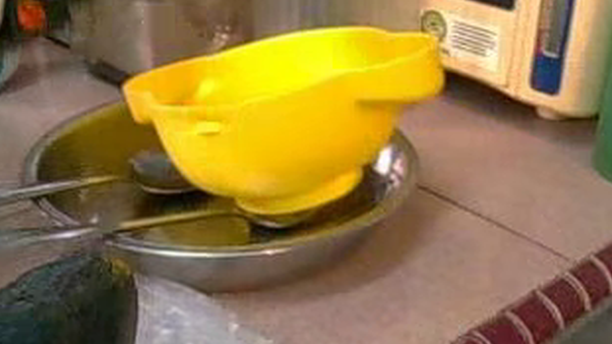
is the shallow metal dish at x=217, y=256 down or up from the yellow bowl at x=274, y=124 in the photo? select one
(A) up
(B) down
(B)

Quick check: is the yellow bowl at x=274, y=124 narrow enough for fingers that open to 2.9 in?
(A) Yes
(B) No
(B)

